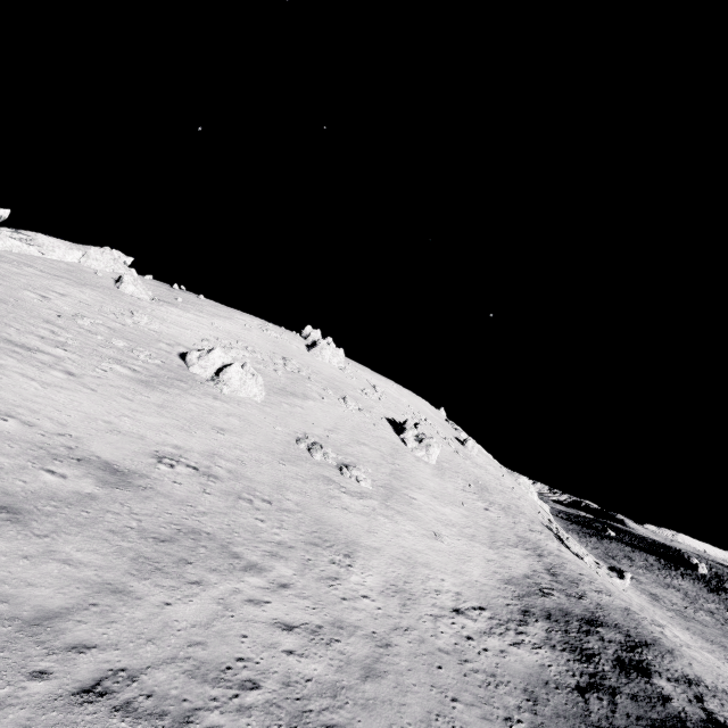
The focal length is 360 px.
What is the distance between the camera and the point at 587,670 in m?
17.7

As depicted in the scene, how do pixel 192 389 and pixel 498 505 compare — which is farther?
pixel 498 505

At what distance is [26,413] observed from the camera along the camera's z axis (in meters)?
15.6

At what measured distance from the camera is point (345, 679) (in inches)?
436

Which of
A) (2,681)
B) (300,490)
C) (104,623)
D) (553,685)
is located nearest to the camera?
(2,681)

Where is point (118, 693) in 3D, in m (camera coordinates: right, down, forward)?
(-5.32, 7.15, 7.90)

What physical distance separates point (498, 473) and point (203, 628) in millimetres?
67520

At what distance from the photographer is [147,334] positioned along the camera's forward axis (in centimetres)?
3294

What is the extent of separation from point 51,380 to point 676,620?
231ft

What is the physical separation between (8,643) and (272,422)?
71.1 feet

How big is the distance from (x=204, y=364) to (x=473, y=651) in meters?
26.7

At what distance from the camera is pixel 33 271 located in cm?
3481

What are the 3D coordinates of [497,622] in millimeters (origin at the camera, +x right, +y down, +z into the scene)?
(7022, 13597, 19125)

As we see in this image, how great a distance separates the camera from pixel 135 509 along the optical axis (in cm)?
1369

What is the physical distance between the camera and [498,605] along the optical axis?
69.1 ft

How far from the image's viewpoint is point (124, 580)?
35.2 ft

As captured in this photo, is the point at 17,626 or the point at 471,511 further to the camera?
the point at 471,511

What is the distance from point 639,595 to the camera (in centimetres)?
5272

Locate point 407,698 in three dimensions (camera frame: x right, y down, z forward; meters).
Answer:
(1.38, 10.52, 11.43)

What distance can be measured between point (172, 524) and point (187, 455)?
5609mm

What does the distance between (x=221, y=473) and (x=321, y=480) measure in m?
7.56

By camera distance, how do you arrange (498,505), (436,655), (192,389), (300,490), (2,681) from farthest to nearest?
(498,505) → (192,389) → (300,490) → (436,655) → (2,681)

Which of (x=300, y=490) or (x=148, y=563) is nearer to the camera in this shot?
(x=148, y=563)
